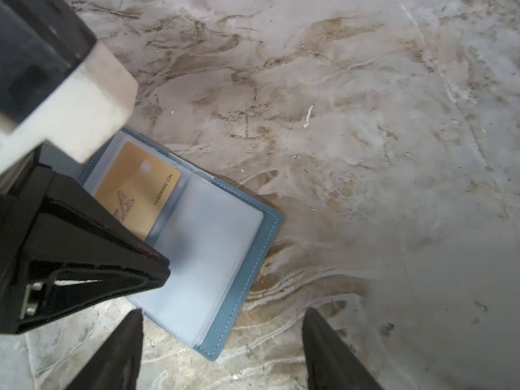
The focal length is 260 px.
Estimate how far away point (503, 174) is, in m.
0.174
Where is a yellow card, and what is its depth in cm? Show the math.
Pixel: (137, 186)
Endpoints: (107, 173), (163, 206)
Size in pixels = √((163 − 107)² + (206 − 173)²) = 65 px
Real size ≈ 5.3 cm
Distance = focal length × real size / size in pixels = 260 × 5.3 / 65 = 21.2 cm
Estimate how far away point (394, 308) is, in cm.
16.7
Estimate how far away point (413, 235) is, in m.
0.174
